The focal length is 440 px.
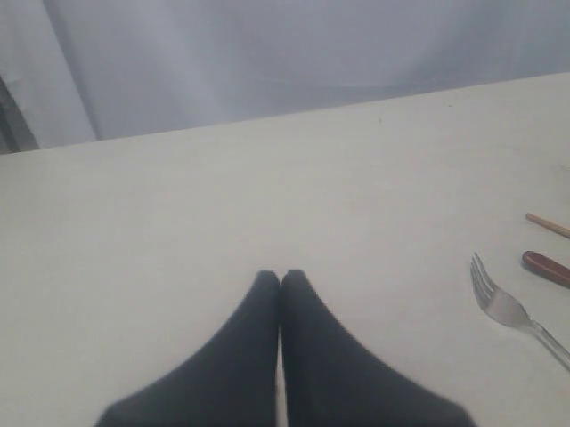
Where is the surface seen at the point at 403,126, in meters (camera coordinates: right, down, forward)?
(0.165, -0.093, 0.607)

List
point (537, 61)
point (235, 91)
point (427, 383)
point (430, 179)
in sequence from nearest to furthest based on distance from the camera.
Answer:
point (427, 383) < point (430, 179) < point (235, 91) < point (537, 61)

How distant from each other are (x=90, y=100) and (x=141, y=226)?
1.073ft

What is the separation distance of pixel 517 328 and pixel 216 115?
58.9 cm

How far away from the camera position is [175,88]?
0.722 metres

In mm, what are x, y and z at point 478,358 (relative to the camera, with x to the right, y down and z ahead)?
(133, 113, 302)

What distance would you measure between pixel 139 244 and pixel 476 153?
1.302ft

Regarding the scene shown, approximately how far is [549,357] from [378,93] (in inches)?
26.15

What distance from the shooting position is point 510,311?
1.084 ft

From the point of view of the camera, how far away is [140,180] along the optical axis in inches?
21.75

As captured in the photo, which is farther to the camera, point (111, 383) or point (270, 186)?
point (270, 186)

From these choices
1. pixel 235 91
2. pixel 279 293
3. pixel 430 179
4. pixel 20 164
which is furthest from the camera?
pixel 235 91

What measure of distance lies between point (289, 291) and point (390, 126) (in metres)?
0.543

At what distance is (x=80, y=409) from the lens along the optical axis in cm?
29.9

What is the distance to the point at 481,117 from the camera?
0.604 metres

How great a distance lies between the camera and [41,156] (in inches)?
25.05

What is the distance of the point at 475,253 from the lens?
385 millimetres

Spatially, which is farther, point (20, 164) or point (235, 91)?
point (235, 91)

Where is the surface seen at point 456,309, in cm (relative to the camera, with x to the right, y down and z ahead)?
(13.2, 8.8, 33.8)

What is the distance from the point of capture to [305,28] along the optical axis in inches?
29.87

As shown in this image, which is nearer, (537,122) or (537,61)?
(537,122)

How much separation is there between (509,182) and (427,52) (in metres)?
0.482

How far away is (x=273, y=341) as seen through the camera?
0.278ft
